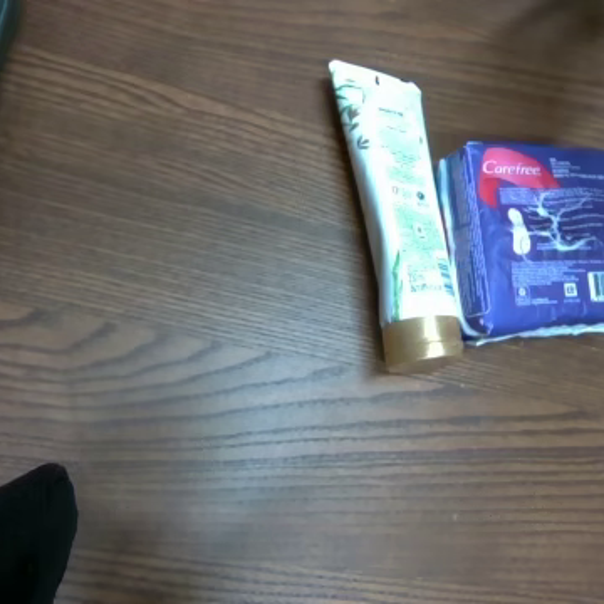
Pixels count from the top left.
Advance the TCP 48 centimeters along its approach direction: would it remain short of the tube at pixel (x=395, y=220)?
no
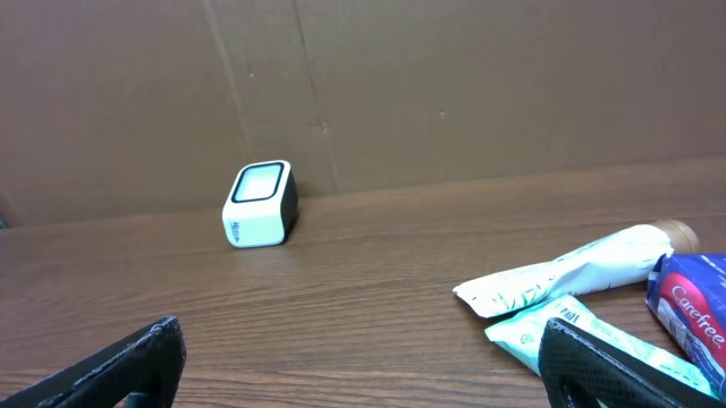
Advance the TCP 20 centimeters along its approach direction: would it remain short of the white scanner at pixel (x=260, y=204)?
yes
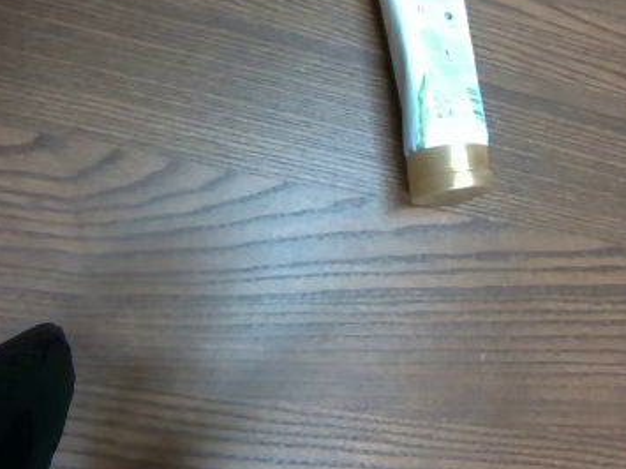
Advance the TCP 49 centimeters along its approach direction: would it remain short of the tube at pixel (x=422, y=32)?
no
